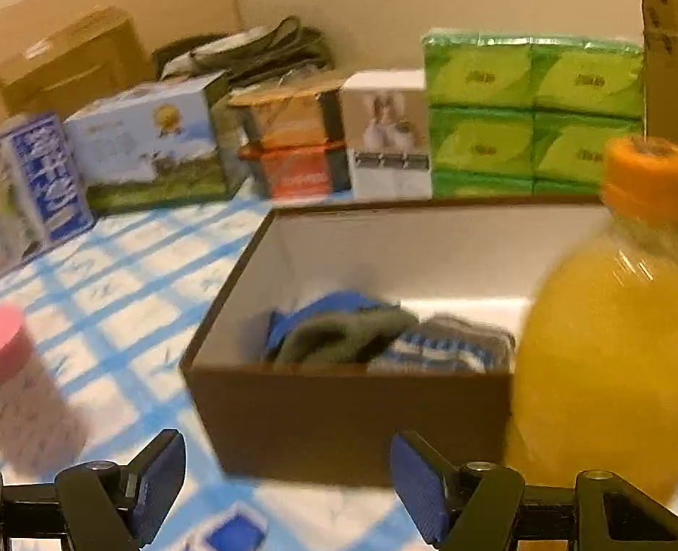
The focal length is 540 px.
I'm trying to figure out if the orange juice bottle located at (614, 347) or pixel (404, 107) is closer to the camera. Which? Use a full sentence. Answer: Looking at the orange juice bottle located at (614, 347) and pixel (404, 107), what sits nearer the lens is the orange juice bottle located at (614, 347).
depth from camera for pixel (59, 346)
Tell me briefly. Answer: In camera coordinates, pixel (59, 346) has a depth of 58.3 centimeters.
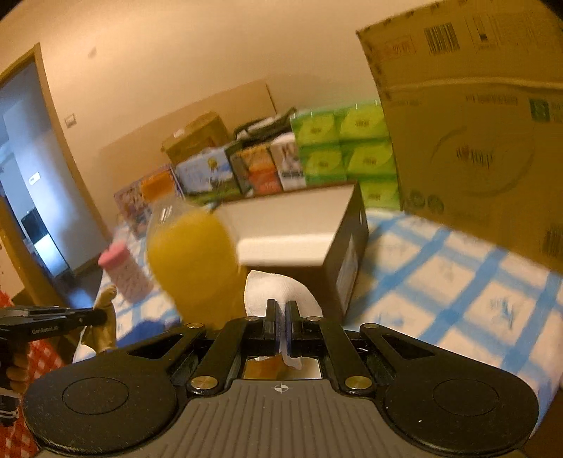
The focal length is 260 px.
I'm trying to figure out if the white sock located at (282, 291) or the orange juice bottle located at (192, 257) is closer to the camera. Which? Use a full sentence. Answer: Looking at the white sock located at (282, 291) and the orange juice bottle located at (192, 257), what sits nearer the lens is the white sock.
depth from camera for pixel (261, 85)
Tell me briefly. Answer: In camera coordinates, pixel (261, 85) has a depth of 175.9 centimeters.
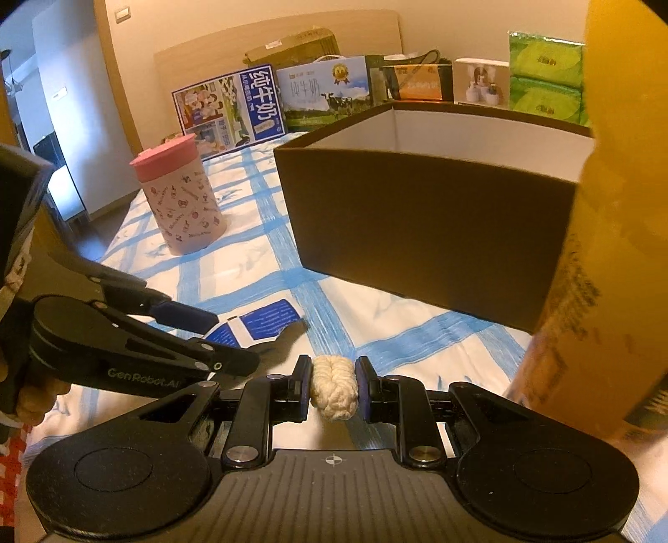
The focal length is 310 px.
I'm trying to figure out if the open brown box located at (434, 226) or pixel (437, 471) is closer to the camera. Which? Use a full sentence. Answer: Looking at the open brown box located at (434, 226) and pixel (437, 471), what sits nearer the lens is pixel (437, 471).
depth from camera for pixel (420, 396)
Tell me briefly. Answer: In camera coordinates, pixel (420, 396) has a depth of 8.9 centimeters.
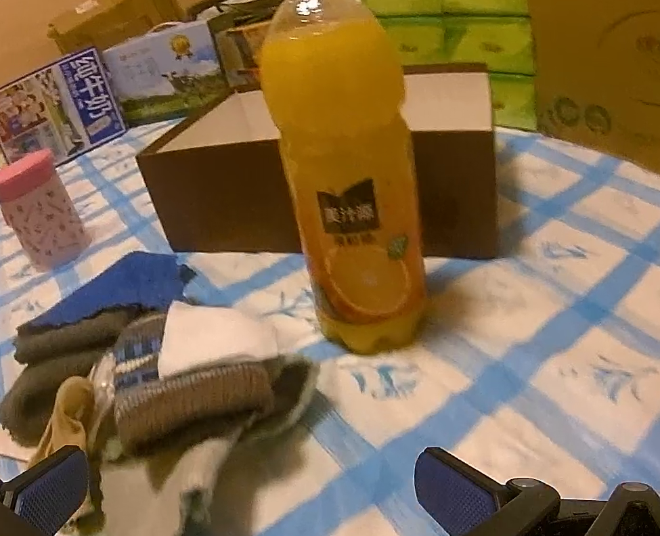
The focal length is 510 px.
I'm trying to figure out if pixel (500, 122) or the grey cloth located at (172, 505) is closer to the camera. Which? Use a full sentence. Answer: Looking at pixel (500, 122) and the grey cloth located at (172, 505), what sits nearer the lens is the grey cloth located at (172, 505).
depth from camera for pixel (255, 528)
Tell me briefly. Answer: In camera coordinates, pixel (255, 528) has a depth of 25.5 centimeters.
